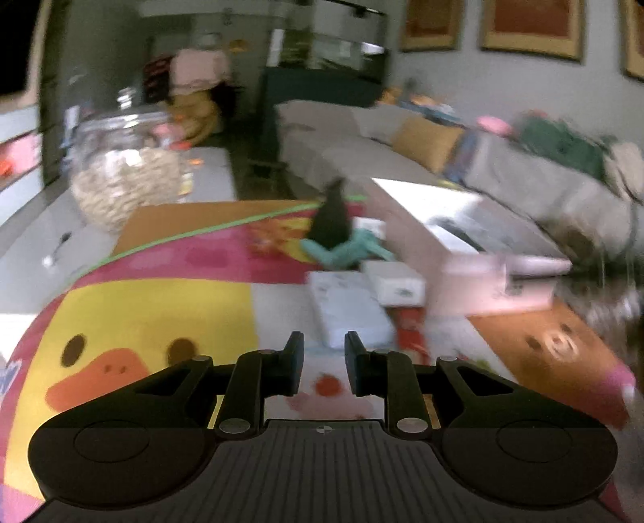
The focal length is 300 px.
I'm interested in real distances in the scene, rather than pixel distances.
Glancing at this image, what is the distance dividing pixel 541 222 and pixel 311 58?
2.109m

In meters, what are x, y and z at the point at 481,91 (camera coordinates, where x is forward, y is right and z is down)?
(1.314, 0.895, -0.984)

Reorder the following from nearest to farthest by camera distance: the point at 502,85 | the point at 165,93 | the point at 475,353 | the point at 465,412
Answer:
the point at 465,412 < the point at 475,353 < the point at 502,85 < the point at 165,93

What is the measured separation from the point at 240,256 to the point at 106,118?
46.6 cm

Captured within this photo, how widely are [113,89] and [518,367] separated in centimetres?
410.3

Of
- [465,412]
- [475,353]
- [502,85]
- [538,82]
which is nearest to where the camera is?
[465,412]

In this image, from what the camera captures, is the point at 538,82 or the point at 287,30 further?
the point at 287,30

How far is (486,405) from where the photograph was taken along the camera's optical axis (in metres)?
0.061

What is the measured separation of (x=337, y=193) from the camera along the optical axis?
0.988ft

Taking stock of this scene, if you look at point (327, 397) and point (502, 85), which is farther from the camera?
point (502, 85)

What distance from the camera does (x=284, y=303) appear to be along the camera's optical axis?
24.6cm

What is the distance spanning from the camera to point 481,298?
0.257 meters

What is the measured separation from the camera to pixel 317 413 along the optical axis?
0.539ft

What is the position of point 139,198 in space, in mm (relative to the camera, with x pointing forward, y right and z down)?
(497, -356, -132)

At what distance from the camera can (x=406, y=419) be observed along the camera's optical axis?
63mm

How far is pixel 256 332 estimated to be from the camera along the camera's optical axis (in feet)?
0.695

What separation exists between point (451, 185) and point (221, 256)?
1112mm

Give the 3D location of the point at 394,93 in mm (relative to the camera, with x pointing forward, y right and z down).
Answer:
(2007, 556, -1329)

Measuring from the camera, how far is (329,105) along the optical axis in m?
1.934

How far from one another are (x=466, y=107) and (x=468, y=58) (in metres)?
0.345

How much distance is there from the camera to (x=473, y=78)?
134.0 centimetres

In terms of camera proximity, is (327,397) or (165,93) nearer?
(327,397)

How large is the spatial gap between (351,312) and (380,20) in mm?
2925
